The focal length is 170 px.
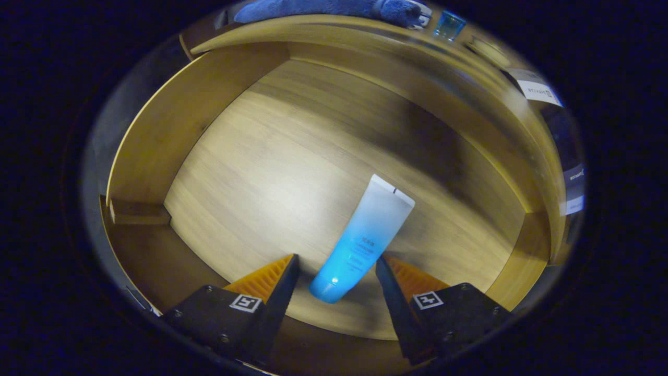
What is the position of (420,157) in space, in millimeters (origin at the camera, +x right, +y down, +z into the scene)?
(77, -41, 146)

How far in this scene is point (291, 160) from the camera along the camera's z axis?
0.151m

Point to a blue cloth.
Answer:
(324, 8)

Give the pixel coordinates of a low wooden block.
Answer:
(138, 211)

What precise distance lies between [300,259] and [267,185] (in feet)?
0.281

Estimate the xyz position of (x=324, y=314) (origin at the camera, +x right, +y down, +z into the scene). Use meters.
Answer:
(-0.016, 0.156, 0.148)

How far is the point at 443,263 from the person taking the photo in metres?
0.143

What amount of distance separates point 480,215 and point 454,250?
5.4cm

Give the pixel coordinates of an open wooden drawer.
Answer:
(156, 135)

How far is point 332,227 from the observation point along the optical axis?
0.147 m

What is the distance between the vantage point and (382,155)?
0.489 ft

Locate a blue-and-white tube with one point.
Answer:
[362, 240]

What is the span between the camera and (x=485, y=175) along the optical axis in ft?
0.450

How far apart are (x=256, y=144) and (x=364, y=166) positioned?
0.367ft

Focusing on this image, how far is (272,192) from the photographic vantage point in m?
0.150

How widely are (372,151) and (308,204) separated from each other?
0.264 ft

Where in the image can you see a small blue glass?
(449,23)

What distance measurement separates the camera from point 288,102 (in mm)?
154

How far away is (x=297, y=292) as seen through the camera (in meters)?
0.149
